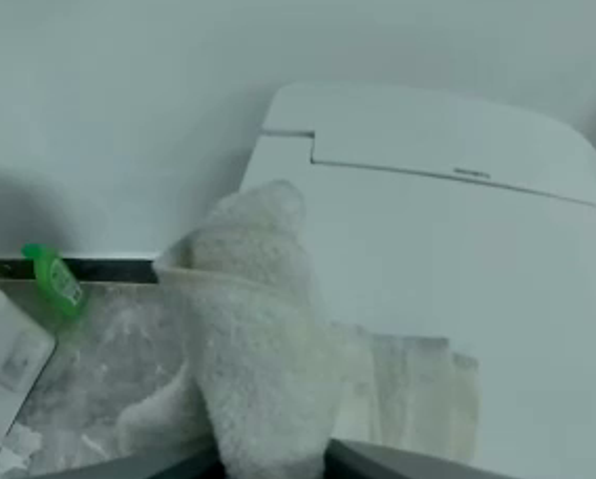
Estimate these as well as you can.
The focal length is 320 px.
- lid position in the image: (552, 341)
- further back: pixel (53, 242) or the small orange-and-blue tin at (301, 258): not in view
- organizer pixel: no organizer visible
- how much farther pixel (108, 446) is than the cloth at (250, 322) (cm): 40.6
